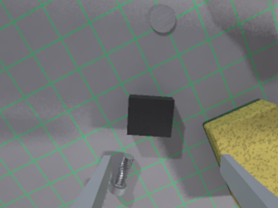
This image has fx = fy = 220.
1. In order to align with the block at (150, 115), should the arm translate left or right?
Left.
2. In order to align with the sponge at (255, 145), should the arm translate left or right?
Right.
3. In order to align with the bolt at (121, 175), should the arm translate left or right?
Left.
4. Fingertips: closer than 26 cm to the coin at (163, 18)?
Yes.
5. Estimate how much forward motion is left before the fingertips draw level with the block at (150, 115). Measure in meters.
Approx. 0.052 m.
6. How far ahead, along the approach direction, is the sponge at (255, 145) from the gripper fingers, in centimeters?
Approx. 4.1 cm.
